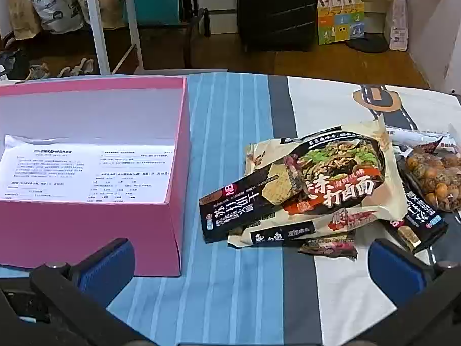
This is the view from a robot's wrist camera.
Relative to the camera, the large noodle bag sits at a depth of 33.0 centimeters.
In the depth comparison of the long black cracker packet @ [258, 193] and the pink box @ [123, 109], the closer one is the long black cracker packet.
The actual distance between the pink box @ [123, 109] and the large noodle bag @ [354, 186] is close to 27.4 centimeters.
